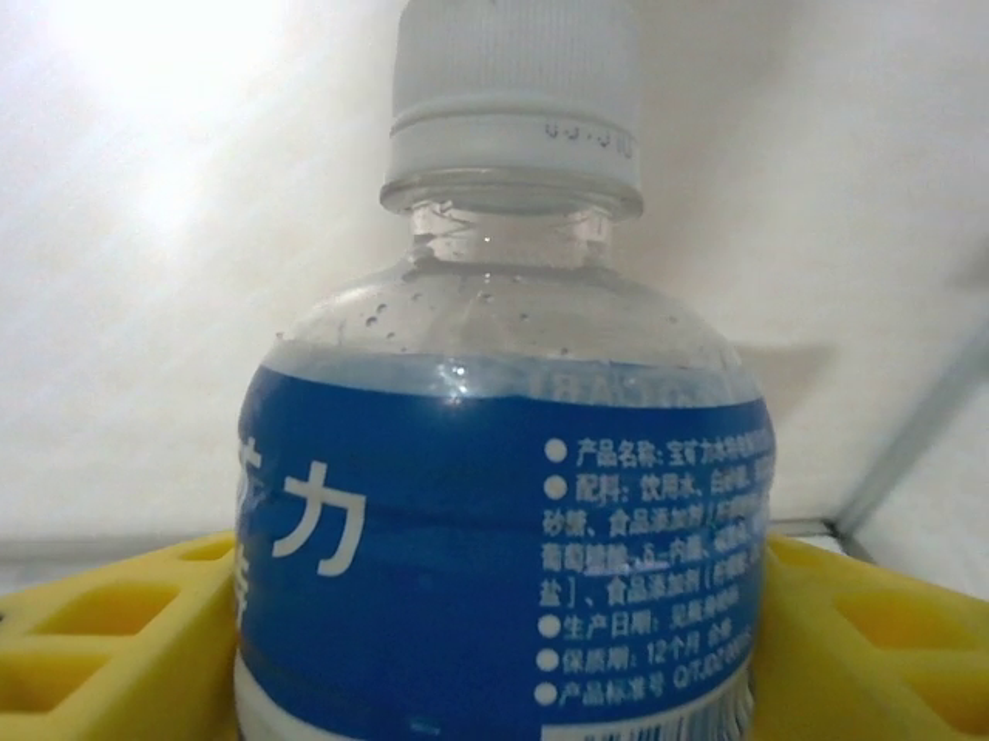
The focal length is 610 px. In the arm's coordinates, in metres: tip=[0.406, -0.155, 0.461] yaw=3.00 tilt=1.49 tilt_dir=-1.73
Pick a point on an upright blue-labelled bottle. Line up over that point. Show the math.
Upright blue-labelled bottle: pixel (502, 510)
Spot straight below the gripper: (498, 556)
Error right in the picture ≈ -0.008 m
Error up in the picture ≈ -0.023 m (measured parallel to the ground, though from here the point appears above the landing spot)
Picture right, in the arm's axes = (cos(yaw), sin(yaw)) = (cos(3.00), sin(3.00)) = (-0.990, 0.141)
Picture up, in the arm's axes = (-sin(yaw), cos(yaw)) = (-0.141, -0.990)
Move = error right * picture right + error up * picture up = -0.008 * (-0.990, 0.141) + (-0.023) * (-0.141, -0.990) = (0.011, 0.022) m
New position = tip + move = (0.406, -0.155) + (0.011, 0.022) = (0.417, -0.133) m
Distance to move = sqrt(0.011^2 + 0.022^2) = 0.025 m
Lined up before the move (within 0.02 m)? 0.025 >= 0.02, so no
